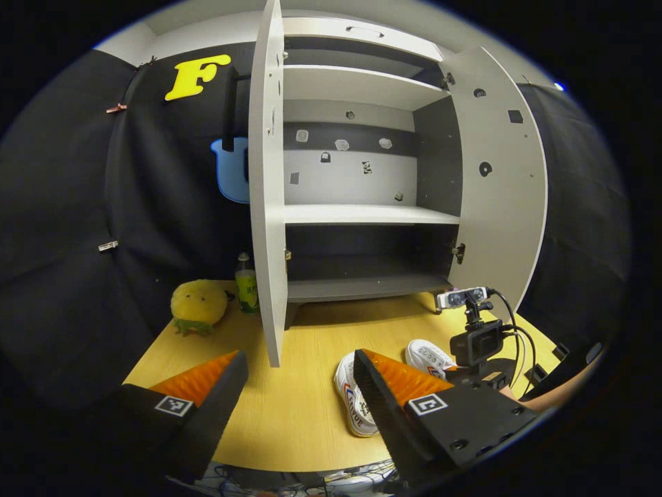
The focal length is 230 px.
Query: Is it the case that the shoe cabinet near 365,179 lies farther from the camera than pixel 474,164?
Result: yes
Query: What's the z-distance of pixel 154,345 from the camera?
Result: roughly 0.362 meters
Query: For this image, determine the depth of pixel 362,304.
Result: roughly 0.662 meters
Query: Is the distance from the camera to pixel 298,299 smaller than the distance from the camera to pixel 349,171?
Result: yes
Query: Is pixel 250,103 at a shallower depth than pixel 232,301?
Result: yes
